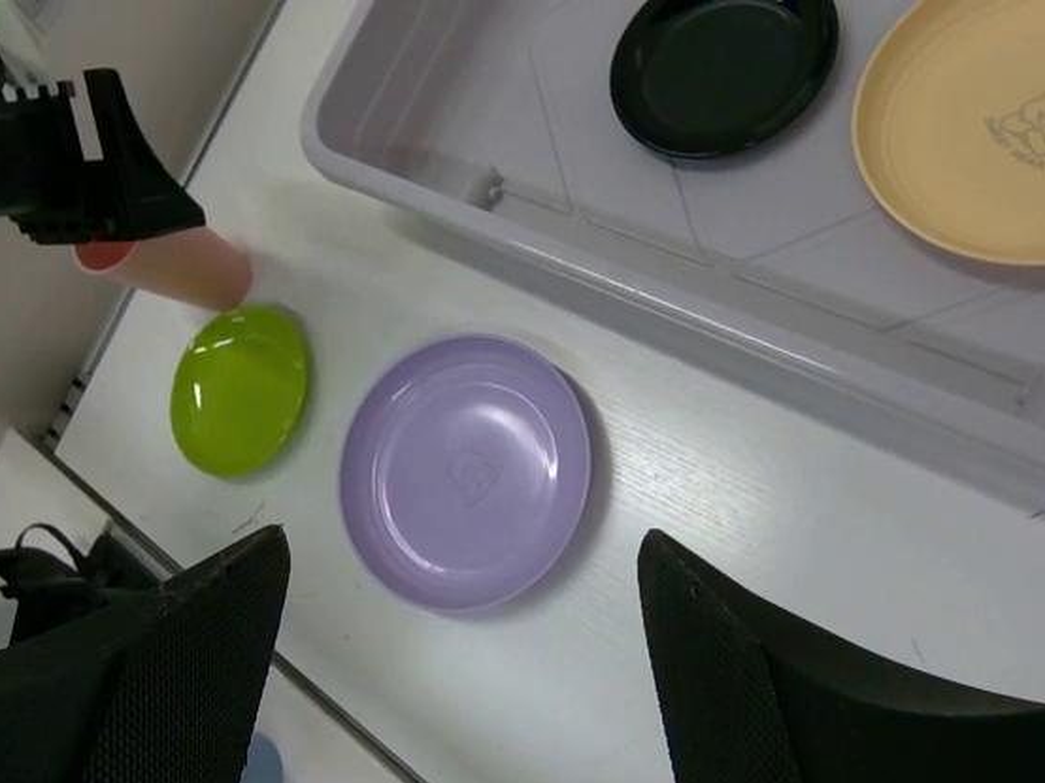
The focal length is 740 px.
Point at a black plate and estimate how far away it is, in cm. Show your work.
Location: (710, 74)
Opposite edges: (612, 79), (827, 79)
Size in pixels = 827 - 612 = 215 px
True size ≈ 14.4 cm
Distance = focal length * true size / size in pixels = 740 * 14.4 / 215 = 49.6 cm
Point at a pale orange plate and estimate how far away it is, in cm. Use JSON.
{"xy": [966, 104], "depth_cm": 44.0}
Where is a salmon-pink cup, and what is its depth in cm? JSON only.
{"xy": [191, 265], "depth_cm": 61.8}
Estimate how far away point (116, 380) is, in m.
0.731
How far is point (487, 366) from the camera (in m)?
0.544
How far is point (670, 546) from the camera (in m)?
0.130
